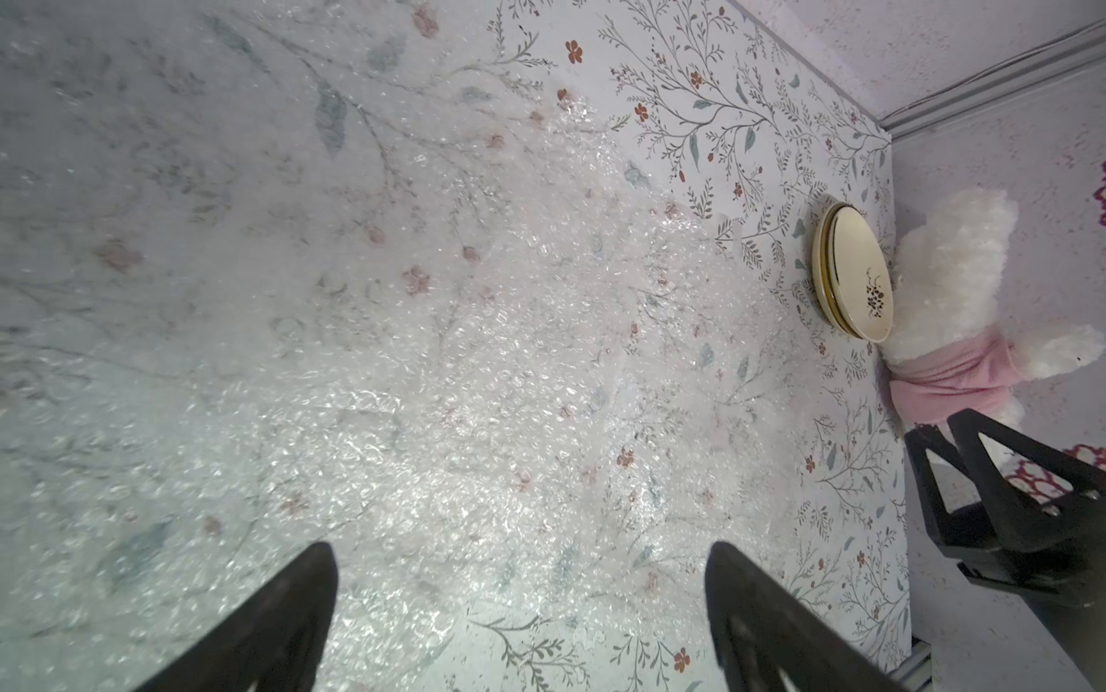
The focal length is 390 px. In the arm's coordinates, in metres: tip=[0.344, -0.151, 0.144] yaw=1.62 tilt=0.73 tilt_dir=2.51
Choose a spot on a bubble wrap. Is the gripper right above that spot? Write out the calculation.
Bubble wrap: pixel (370, 323)
Spot straight below the gripper: (405, 459)
Offset right in the image ≈ -0.020 m
Offset up in the image ≈ 0.069 m
Image right, in the arm's axes = (cos(yaw), sin(yaw)) = (cos(1.62), sin(1.62)) = (-0.049, 0.999)
Image up, in the arm's axes = (-sin(yaw), cos(yaw)) = (-0.999, -0.049)
Move = offset right × image right + offset up × image up = -0.020 × (-0.049, 0.999) + 0.069 × (-0.999, -0.049) = (-0.068, -0.023) m
New position = tip + move = (0.344, -0.151) + (-0.068, -0.023) = (0.276, -0.174) m
Length of the move = √((-0.068)² + (-0.023)²) = 0.072 m
Lined up (within 0.02 m)? 0.072 ≥ 0.02, so no
